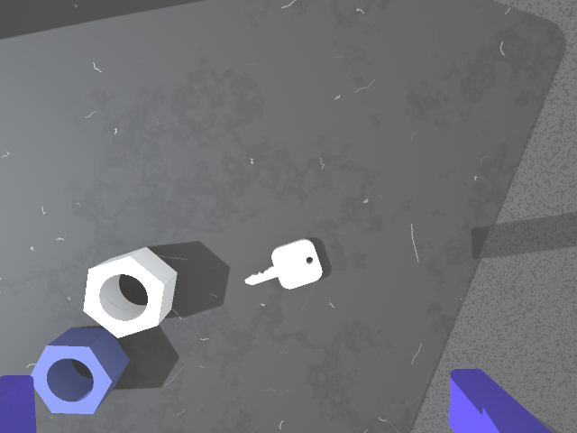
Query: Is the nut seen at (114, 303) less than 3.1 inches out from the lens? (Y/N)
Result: N
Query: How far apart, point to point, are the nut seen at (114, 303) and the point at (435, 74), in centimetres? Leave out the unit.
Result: 20.8
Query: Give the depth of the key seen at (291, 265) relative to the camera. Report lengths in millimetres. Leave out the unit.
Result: 191
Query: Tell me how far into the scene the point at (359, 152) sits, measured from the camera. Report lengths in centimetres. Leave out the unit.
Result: 18.5
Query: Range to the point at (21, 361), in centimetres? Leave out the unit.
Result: 20.5
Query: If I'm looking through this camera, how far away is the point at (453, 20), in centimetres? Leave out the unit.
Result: 17.5
